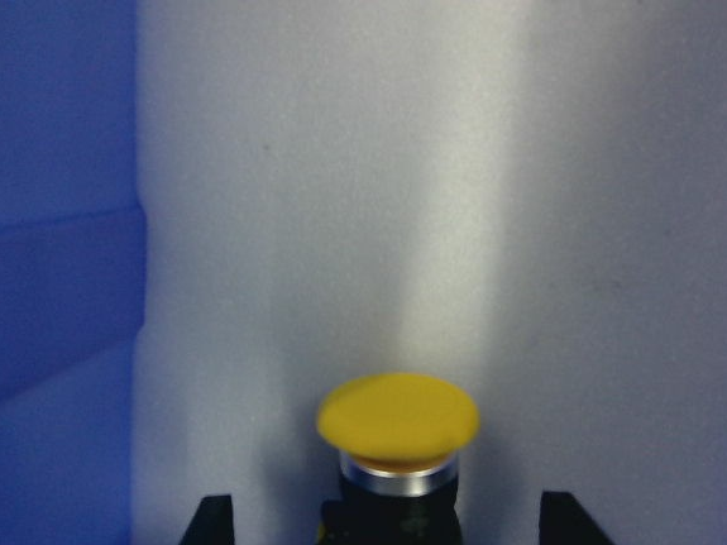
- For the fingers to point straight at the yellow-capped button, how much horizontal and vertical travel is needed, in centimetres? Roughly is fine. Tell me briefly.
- 0 centimetres right and 3 centimetres up, then it's aligned.
